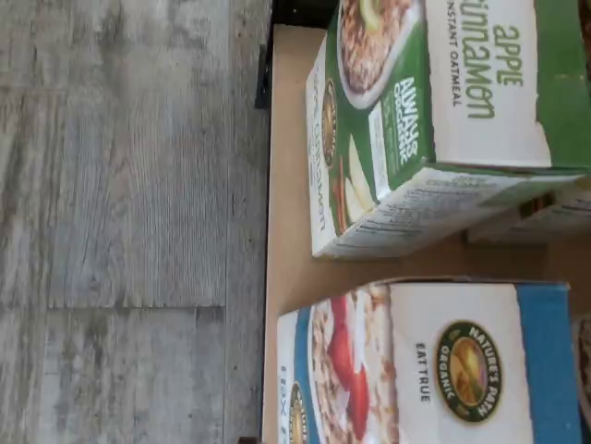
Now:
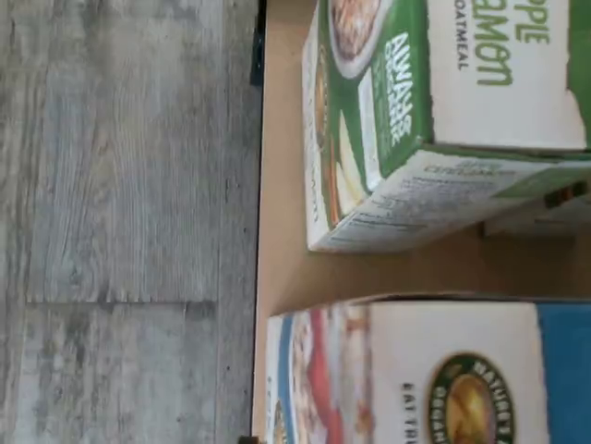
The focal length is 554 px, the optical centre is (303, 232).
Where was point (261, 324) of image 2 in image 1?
[271, 323]
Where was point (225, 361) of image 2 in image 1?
[233, 361]
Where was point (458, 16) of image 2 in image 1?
[453, 64]
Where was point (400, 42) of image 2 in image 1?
[407, 84]
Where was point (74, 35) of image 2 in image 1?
[92, 62]
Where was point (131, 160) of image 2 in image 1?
[145, 176]
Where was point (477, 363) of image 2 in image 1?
[472, 329]
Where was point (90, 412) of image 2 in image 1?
[108, 409]
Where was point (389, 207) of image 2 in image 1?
[392, 215]
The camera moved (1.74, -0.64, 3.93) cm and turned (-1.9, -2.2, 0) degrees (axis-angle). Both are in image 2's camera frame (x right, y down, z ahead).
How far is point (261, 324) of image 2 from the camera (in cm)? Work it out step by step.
Same point in image 1: (271, 323)
Lens distortion: small
Corrected for the turn = (271, 323) rotated by (1.9, 2.2, 0) degrees = (292, 304)
Parallax in x = 292 - 261 = 31 px
Pixels from centre = 292 - 303 = -11 px
Depth = (focal length · move right - pixels from centre · move ahead) / parallax = (554 · 1.74 - (-11) · 3.93) / 31 = (963.96 - (-43.23)) / 31 = 1007.19 / 31 = 32.5 cm
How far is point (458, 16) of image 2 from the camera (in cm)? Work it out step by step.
Same point in image 1: (453, 64)
Lens distortion: small
Corrected for the turn = (453, 64) rotated by (1.9, 2.2, 0) degrees = (478, 42)
Parallax in y = 42 - 16 = 26 px
Pixels from centre = 42 - 232 = -190 px
Depth = (focal length · move down - pixels from centre · move ahead) / parallax = (554 · (-0.64) - (-190) · 3.93) / 26 = (-354.56 - (-746.7)) / 26 = 392.14 / 26 = 15.1 cm
